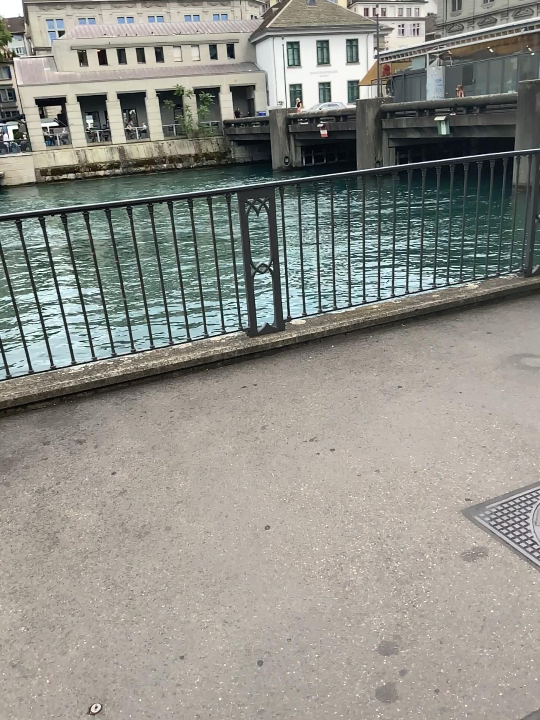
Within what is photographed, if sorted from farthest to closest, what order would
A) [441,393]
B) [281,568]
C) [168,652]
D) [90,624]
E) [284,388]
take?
[284,388], [441,393], [281,568], [90,624], [168,652]

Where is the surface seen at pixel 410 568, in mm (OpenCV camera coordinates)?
(499, 760, 2107)

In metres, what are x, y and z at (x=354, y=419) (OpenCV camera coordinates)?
(0.46, 0.36, 3.19)

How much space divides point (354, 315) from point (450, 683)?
10.4 ft

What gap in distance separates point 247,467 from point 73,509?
80cm

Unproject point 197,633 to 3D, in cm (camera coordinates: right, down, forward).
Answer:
(-23, 90, 192)

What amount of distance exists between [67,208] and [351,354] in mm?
2013

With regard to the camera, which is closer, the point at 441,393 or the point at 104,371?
the point at 441,393

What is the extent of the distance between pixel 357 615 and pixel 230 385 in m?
1.98

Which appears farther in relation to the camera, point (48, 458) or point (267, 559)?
point (48, 458)

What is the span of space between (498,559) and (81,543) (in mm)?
1580

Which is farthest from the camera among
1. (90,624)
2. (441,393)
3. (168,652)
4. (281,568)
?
(441,393)

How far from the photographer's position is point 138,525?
2.47 metres

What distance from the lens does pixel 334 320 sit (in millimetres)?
4539

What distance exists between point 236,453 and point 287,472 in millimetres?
321

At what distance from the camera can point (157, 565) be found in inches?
88.0

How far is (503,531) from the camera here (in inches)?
87.7

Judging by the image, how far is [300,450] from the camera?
116 inches

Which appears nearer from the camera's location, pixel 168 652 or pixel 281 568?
pixel 168 652

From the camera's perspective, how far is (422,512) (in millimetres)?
2402

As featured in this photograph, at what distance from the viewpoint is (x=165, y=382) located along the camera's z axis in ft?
12.6

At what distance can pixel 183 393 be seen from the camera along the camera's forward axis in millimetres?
3656

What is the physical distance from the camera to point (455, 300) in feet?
15.8
